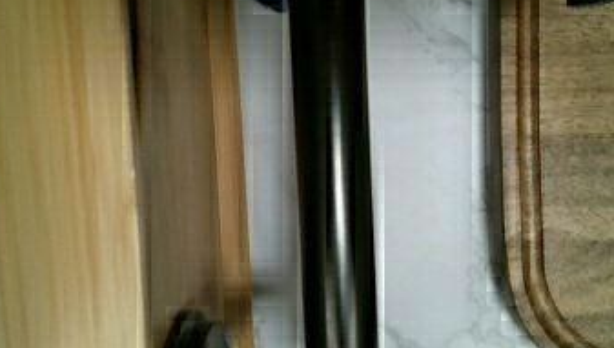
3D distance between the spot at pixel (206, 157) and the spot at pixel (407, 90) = 9 cm
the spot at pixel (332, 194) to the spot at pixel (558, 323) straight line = 13 cm
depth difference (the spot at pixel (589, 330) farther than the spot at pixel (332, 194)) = 7 cm
